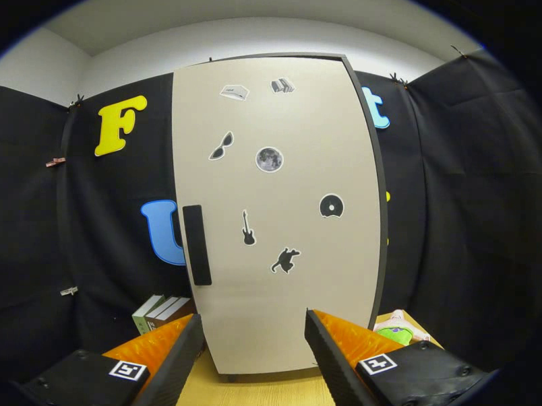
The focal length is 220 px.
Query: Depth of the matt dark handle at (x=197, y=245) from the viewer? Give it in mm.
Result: 309
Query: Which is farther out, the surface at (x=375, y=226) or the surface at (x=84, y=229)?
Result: surface at (x=84, y=229)
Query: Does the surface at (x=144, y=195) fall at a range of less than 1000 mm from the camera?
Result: yes
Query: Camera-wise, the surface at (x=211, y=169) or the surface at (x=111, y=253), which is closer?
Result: surface at (x=211, y=169)
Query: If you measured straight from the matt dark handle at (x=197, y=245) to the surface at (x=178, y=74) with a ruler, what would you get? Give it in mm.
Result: 354
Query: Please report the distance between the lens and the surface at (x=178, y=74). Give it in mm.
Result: 316
